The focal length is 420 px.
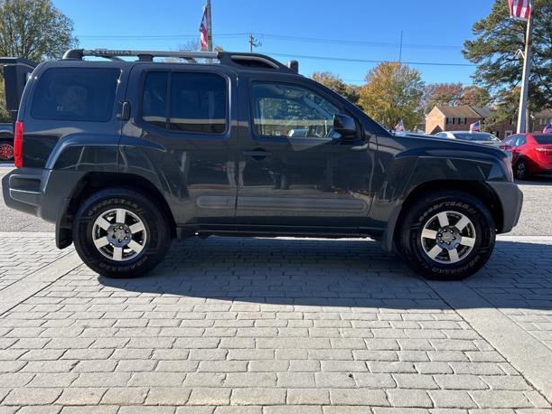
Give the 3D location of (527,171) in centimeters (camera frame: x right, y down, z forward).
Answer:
(802, -114, 1361)

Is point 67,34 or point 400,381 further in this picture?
point 67,34

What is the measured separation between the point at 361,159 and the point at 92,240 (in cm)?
288

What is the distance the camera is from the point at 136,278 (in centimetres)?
450

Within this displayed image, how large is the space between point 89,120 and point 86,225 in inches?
41.9

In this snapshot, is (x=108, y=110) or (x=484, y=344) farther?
(x=108, y=110)

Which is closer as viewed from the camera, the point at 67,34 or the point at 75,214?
the point at 75,214

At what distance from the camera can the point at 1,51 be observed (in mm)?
37761

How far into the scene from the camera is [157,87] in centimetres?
433

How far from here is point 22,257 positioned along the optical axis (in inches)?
205

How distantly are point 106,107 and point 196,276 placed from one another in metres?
1.98

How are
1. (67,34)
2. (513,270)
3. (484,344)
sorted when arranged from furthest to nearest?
(67,34)
(513,270)
(484,344)

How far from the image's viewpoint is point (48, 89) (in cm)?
429

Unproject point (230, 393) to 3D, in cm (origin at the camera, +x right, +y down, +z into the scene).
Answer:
(-27, 113, 257)

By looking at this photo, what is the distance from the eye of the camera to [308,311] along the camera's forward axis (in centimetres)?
374

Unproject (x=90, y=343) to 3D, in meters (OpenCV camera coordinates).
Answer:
(-1.38, 1.01, 3.16)

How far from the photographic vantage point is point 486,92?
44940 mm

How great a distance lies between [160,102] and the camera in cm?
431

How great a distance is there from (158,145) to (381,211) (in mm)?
2368

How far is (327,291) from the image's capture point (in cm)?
420

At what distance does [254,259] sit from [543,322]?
9.84ft

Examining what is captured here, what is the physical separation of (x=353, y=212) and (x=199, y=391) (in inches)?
96.9

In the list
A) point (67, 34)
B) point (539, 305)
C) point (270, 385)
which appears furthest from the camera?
point (67, 34)
